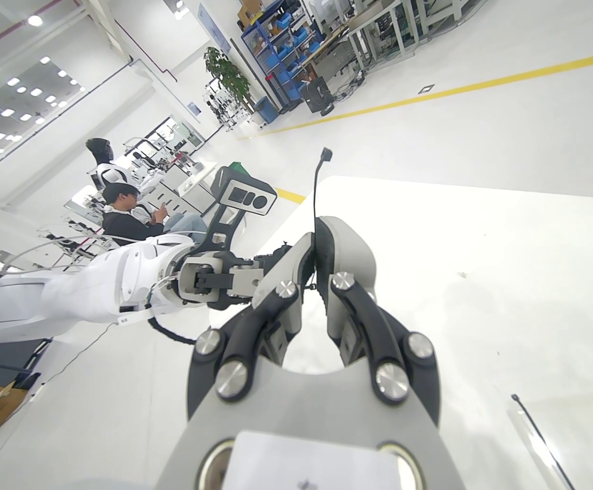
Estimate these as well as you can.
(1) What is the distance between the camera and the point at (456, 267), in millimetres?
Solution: Approximately 314 mm.
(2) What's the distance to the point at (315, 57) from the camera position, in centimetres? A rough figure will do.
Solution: Depth: 326 cm.
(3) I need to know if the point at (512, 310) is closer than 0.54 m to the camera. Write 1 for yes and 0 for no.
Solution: 1
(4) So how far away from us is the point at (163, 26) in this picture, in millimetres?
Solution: Its depth is about 4357 mm.
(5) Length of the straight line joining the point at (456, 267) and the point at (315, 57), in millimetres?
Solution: The distance is about 4328 mm.
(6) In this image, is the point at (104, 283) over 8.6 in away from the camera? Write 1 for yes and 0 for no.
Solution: 1
